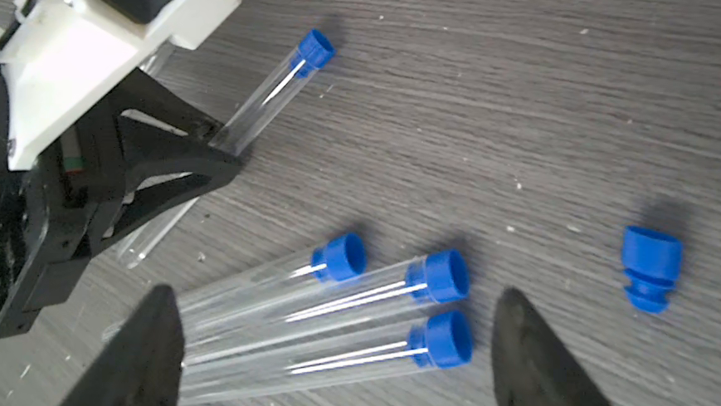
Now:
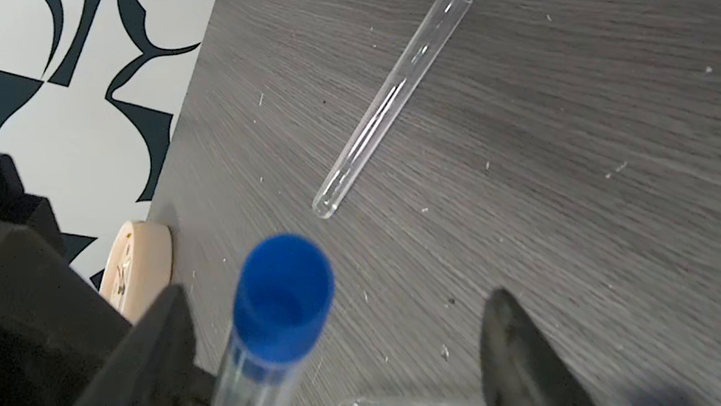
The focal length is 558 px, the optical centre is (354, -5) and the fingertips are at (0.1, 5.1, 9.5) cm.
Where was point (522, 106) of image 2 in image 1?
[263, 56]
